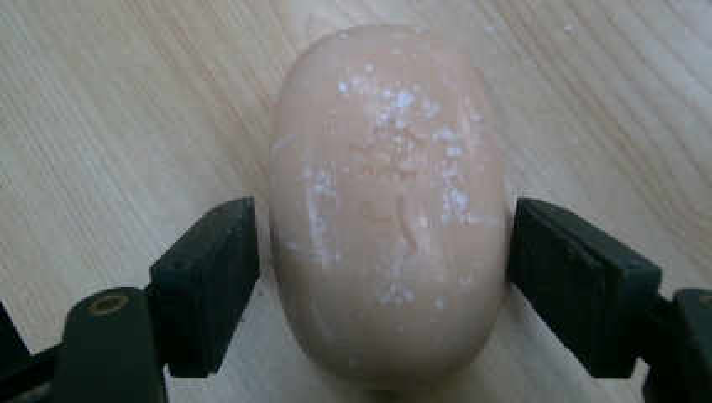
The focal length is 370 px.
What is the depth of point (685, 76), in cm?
10.7
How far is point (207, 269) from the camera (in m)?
0.065
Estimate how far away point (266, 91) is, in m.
0.114
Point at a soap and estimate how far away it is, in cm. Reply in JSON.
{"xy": [388, 224], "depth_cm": 7.0}
